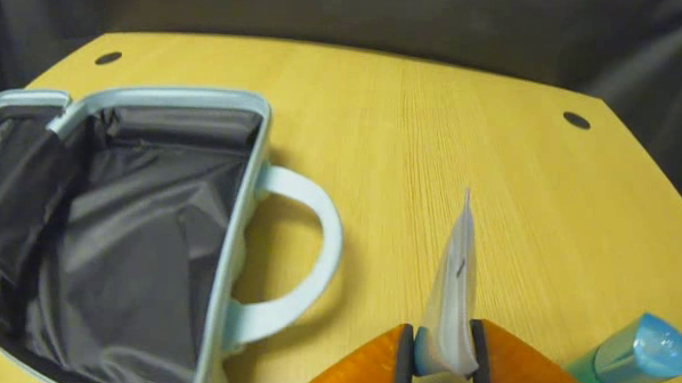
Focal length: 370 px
Operator: Can you tell how far the point at [453, 79] is from the camera?
Robot: Roughly 55.5 cm from the viewpoint.
Operator: From the camera's viewpoint, is the point at [319, 58] closer in than the point at [675, 245]?
Robot: No
Operator: From where the camera sits, does the point at [609, 76] lie nearer than the point at [398, 322]?
Robot: No
Operator: I'd like the distance from the camera to the point at [274, 254].
Robot: 28.5 cm or so.
Operator: How far does the point at [407, 19] lie from the point of view of this shot?
Robot: Looks like 53.8 cm.
Operator: what's the real distance the point at [319, 58] to the point at [398, 322]
Robot: Best guess: 48.1 cm.
